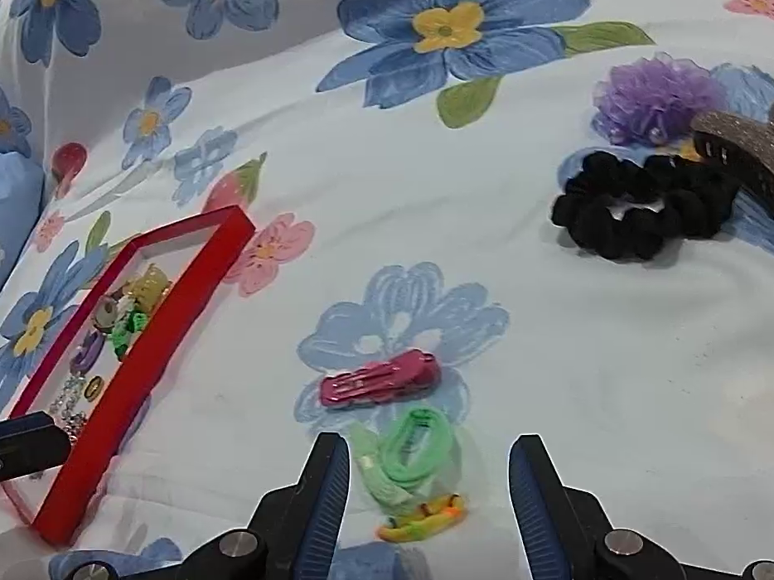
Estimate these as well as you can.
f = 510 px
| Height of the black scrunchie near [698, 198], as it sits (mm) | 27 |
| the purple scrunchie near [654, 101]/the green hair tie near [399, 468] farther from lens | purple scrunchie |
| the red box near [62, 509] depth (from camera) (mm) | 242 |
